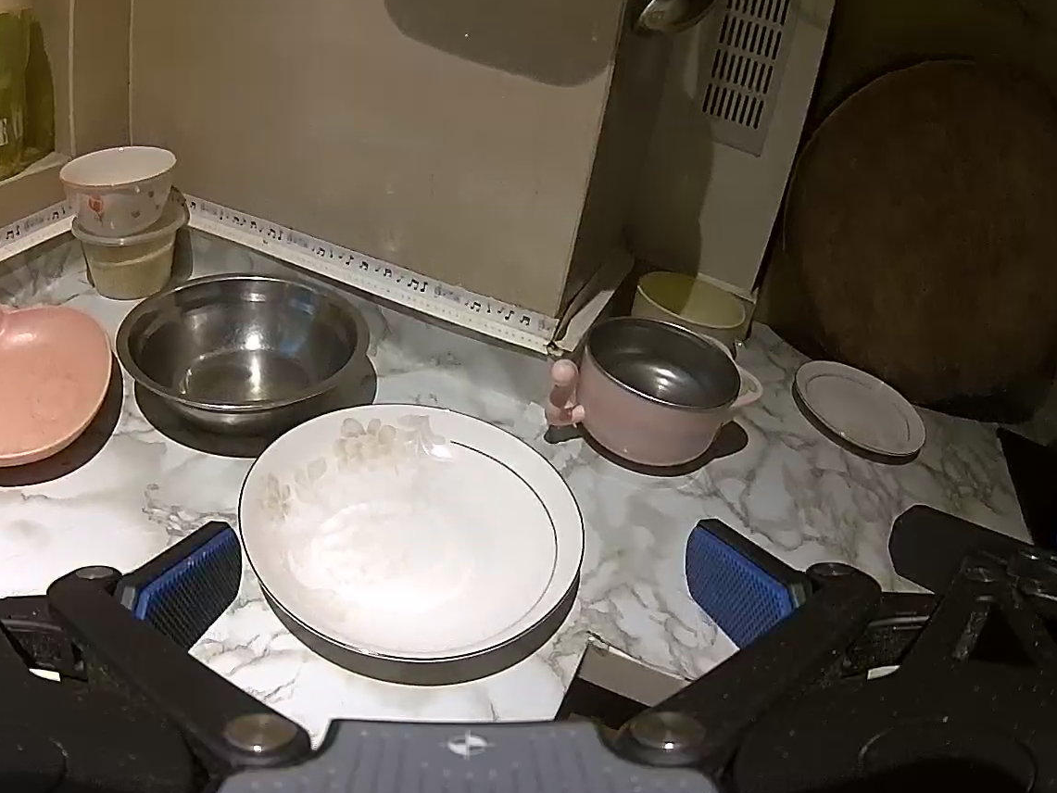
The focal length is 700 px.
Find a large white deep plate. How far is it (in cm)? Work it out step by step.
Pixel: (412, 533)
Endpoints: (240, 511), (583, 555)
Span in the image = sqrt((583 - 240)^2 + (555 - 511)^2) = 346 px
Physical span: about 20.2 cm
Distance = focal length * physical span / span in the image = 700 * 20.2 / 346 = 40.9 cm
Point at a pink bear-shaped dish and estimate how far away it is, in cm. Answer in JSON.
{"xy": [6, 383], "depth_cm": 48.2}
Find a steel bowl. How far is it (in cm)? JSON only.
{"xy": [244, 347], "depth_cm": 57.1}
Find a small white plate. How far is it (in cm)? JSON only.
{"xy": [856, 408], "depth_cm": 63.8}
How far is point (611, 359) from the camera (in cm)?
56.3
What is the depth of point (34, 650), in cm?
8.3
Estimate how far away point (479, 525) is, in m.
0.431
